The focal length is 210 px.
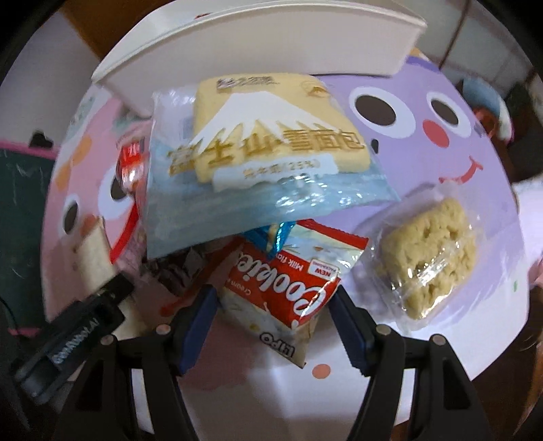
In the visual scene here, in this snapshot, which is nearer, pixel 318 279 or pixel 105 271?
pixel 318 279

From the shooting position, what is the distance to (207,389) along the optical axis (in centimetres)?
11.4

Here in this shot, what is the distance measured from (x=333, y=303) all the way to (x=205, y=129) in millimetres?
112

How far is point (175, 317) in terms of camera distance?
0.272ft

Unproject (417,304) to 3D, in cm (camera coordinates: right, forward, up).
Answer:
(7.9, 8.7, -3.8)

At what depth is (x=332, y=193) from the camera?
9.2 centimetres

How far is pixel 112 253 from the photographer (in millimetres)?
126

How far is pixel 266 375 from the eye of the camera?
4.43 inches

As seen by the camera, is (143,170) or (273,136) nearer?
(273,136)

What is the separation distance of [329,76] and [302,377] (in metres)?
0.251

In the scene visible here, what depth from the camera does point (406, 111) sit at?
0.137 meters

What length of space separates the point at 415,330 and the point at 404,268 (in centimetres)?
5.5

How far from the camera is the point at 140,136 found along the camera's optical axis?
0.451 ft

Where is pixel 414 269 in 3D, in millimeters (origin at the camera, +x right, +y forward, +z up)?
(76, 91, -19)

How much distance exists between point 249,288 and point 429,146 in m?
0.181

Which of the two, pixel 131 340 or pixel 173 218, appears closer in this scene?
pixel 131 340

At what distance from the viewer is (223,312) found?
116 millimetres
